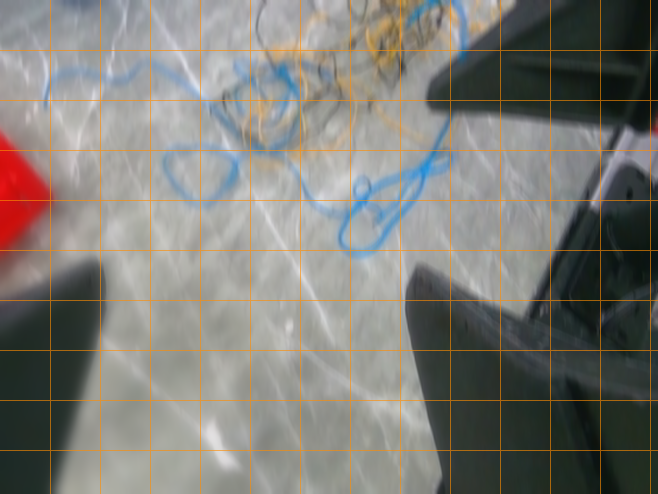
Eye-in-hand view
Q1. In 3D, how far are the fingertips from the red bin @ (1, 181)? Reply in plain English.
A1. I'd put it at 21.2cm.

